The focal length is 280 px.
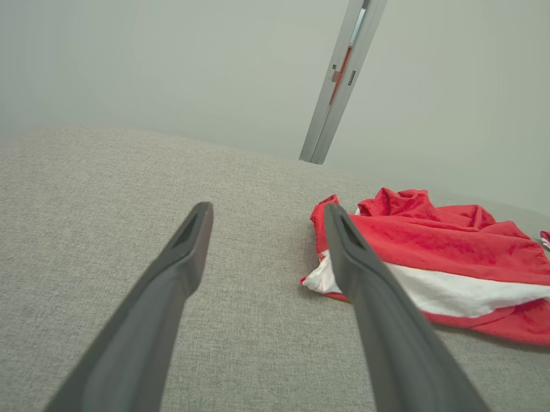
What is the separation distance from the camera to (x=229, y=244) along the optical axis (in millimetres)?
263

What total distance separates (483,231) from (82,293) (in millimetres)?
390

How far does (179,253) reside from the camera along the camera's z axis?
7.9cm

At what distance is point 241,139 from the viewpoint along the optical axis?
2.494ft

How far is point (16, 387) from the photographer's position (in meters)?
0.142

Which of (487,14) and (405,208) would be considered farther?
(487,14)

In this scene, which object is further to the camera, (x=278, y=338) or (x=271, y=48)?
(x=271, y=48)

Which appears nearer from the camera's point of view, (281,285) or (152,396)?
(152,396)

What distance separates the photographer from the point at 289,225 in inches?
12.12

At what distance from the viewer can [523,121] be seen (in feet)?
2.534

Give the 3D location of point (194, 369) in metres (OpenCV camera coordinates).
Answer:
(-0.051, 0.104, 0.175)

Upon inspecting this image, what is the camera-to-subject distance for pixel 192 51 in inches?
24.82

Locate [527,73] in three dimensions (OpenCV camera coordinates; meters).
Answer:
(0.646, -0.338, 0.701)

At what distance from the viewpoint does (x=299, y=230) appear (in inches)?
12.02

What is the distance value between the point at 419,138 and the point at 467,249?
58.7 centimetres

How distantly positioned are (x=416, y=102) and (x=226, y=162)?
0.582m

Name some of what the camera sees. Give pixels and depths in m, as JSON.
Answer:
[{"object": "shorts", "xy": [454, 246], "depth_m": 0.283}]

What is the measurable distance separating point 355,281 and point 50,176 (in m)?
0.339
